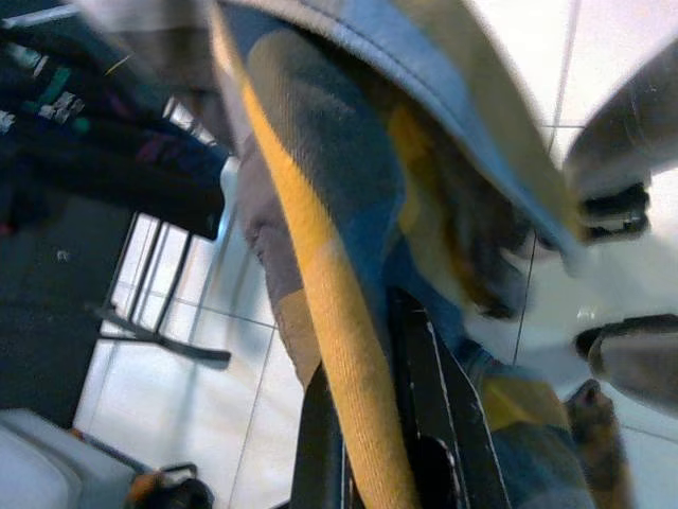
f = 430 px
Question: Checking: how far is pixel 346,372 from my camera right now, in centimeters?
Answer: 6.5

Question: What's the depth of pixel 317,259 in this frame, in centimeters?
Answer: 7.3

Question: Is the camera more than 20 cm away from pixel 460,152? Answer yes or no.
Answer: no

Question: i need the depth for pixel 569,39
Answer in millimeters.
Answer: 813

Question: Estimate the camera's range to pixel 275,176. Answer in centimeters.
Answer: 8.1

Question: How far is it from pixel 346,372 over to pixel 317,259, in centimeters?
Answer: 1.9

